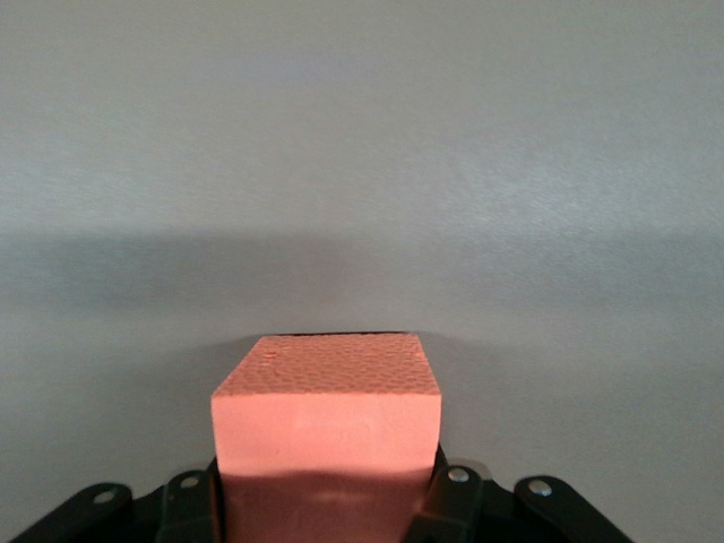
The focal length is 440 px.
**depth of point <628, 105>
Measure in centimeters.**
16.9cm.

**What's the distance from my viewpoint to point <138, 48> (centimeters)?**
16.2cm.

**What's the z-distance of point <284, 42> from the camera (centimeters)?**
16.4cm.

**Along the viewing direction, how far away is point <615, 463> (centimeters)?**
18.3cm.

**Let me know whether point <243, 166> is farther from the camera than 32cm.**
No.

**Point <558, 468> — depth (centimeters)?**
18.3cm.

